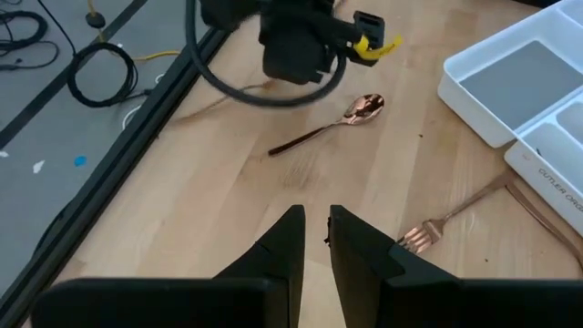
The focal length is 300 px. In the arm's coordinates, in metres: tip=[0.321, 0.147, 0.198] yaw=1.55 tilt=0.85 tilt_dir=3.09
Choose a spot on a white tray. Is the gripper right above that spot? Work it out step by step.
White tray: pixel (511, 86)
Where the gripper would land: (298, 286)
Error right in the picture ≈ 0.300 m
Error up in the picture ≈ 0.261 m
Picture right, in the arm's axes = (cos(yaw), sin(yaw)) = (cos(1.55), sin(1.55)) = (0.021, 1.000)
Picture up, in the arm's axes = (-sin(yaw), cos(yaw)) = (-1.000, 0.021)
Move = error right * picture right + error up * picture up = 0.300 * (0.021, 1.000) + 0.261 * (-1.000, 0.021) = (-0.255, 0.305) m
Target = tip + move = (0.321, 0.147) + (-0.255, 0.305) = (0.066, 0.452) m
Distance to move = sqrt((-0.255)^2 + 0.305^2) = 0.398 m
Lined up (within 0.02 m)? 0.398 >= 0.02, so no
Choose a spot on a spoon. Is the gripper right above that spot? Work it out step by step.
Spoon: pixel (365, 108)
Where the gripper would land: (298, 286)
Error right in the picture ≈ 0.086 m
Error up in the picture ≈ 0.209 m
Picture right, in the arm's axes = (cos(yaw), sin(yaw)) = (cos(1.55), sin(1.55)) = (0.021, 1.000)
Picture up, in the arm's axes = (-sin(yaw), cos(yaw)) = (-1.000, 0.021)
Move = error right * picture right + error up * picture up = 0.086 * (0.021, 1.000) + 0.209 * (-1.000, 0.021) = (-0.207, 0.090) m
Target = tip + move = (0.321, 0.147) + (-0.207, 0.090) = (0.114, 0.237) m
Distance to move = sqrt((-0.207)^2 + 0.090^2) = 0.226 m
Lined up (within 0.02 m)? 0.226 >= 0.02, so no
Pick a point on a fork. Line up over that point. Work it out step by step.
Fork: pixel (425, 233)
Where the gripper would land: (298, 286)
Error right in the picture ≈ 0.136 m
Error up in the picture ≈ 0.052 m
Picture right, in the arm's axes = (cos(yaw), sin(yaw)) = (cos(1.55), sin(1.55)) = (0.021, 1.000)
Picture up, in the arm's axes = (-sin(yaw), cos(yaw)) = (-1.000, 0.021)
Move = error right * picture right + error up * picture up = 0.136 * (0.021, 1.000) + 0.052 * (-1.000, 0.021) = (-0.049, 0.137) m
Target = tip + move = (0.321, 0.147) + (-0.049, 0.137) = (0.272, 0.284) m
Distance to move = sqrt((-0.049)^2 + 0.137^2) = 0.145 m
Lined up before the move (within 0.02 m)? 0.145 >= 0.02, so no
